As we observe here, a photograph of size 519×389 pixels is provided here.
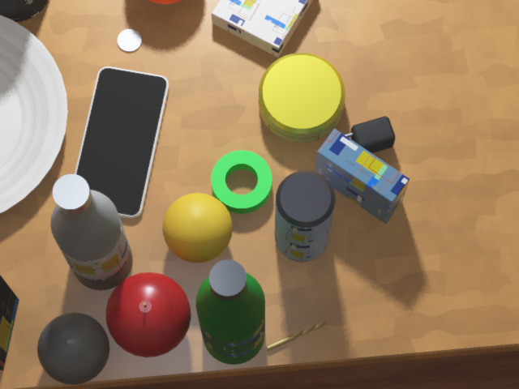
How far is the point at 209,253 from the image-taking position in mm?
1336

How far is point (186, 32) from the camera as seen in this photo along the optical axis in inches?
57.10

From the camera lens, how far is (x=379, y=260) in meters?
1.381

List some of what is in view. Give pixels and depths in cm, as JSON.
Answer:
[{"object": "phone", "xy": [122, 136], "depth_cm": 141.0}]

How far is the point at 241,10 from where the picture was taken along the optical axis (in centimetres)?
142.9

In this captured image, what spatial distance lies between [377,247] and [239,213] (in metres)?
0.138

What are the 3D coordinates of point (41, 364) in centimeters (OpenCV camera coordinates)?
(-20.0, 15.6, 131.1)

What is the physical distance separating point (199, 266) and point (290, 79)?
8.00 inches

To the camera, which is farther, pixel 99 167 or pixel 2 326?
pixel 99 167

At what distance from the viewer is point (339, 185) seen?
137.9cm

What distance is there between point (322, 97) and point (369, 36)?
10.0 cm

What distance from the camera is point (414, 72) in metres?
1.437

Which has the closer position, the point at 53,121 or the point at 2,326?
the point at 2,326

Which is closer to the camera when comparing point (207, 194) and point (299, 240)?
point (299, 240)

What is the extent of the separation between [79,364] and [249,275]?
7.41 inches

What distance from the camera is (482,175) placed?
1.406 metres

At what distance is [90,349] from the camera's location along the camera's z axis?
129.6 centimetres

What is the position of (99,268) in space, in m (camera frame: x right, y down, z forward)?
(-0.145, 0.067, 1.293)
